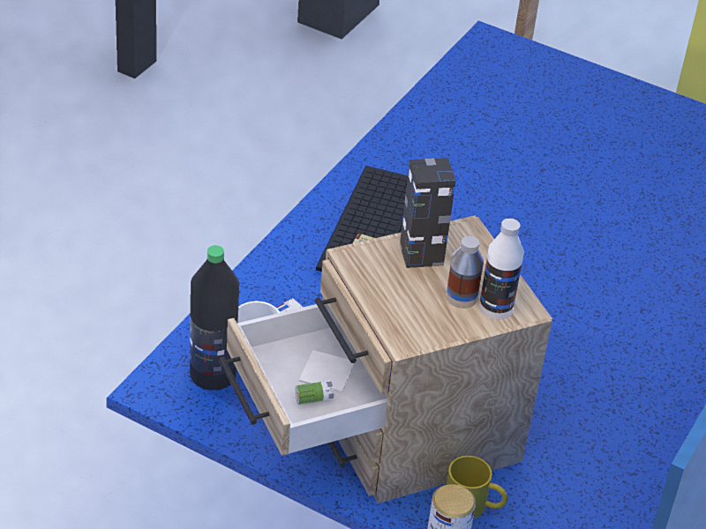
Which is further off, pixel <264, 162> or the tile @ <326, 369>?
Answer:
Pixel <264, 162>.
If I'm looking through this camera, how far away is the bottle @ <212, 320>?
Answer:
Approx. 9.7 feet.
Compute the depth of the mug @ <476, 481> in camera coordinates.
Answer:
Approx. 9.6 feet.
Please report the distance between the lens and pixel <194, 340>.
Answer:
Approx. 9.9 feet.
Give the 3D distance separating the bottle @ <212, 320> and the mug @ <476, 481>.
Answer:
Approx. 1.8 feet.
